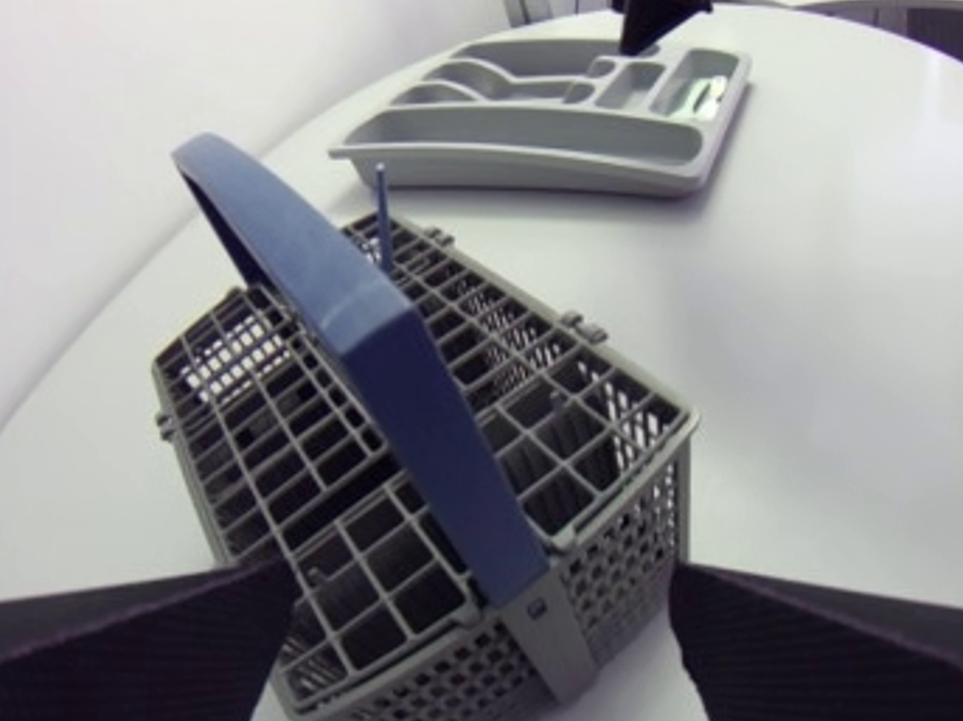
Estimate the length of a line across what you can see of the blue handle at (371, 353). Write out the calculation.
True span ~ 1.7 cm
Edges: (343, 375), (419, 317)
Span in pixels = sqrt((419 - 343)**2 + (375 - 317)**2) = 96 px
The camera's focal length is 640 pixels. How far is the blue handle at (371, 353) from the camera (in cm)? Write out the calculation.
Depth = focal length * true span / span in pixels = 640 * 1.7 / 96 = 11.3 cm
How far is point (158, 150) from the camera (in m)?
0.670
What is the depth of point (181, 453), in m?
0.243
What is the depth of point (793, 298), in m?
0.361
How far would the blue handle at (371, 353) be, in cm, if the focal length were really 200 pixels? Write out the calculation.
Depth = focal length * true span / span in pixels = 200 * 1.7 / 96 = 3.5 cm
